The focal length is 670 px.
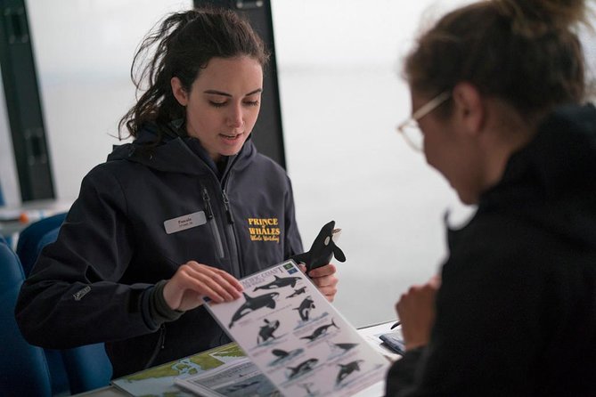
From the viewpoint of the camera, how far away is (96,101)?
16.5 ft

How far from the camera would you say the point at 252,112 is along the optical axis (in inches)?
65.7

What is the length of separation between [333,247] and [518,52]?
80cm

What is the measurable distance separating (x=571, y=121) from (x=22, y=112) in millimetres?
4443

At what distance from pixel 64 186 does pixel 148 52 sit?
3.81 meters

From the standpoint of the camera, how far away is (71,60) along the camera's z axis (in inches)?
205

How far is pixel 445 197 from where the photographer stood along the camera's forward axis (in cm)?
521

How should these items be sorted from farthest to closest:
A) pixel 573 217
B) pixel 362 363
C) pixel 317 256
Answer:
pixel 317 256 > pixel 362 363 > pixel 573 217

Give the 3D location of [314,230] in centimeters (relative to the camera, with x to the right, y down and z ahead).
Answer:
(11, 21, 430)

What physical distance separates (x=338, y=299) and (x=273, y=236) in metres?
2.56

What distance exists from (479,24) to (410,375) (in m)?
0.49

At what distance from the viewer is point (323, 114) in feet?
14.0

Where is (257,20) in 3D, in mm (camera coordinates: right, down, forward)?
(-156, -680, 2555)

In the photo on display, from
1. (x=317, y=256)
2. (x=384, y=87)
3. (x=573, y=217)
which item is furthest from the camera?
(x=384, y=87)

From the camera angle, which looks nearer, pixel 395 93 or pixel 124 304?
pixel 124 304

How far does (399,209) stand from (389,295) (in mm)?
927

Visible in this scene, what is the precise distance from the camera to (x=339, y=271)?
15.0ft

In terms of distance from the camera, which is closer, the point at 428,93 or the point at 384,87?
the point at 428,93

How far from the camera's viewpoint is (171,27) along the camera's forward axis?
1.76m

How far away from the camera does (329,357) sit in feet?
4.17

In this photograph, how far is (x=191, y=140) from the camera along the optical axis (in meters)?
1.69

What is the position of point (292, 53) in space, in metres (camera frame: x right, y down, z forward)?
(-0.03, -0.70, 3.24)

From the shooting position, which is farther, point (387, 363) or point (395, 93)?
point (395, 93)
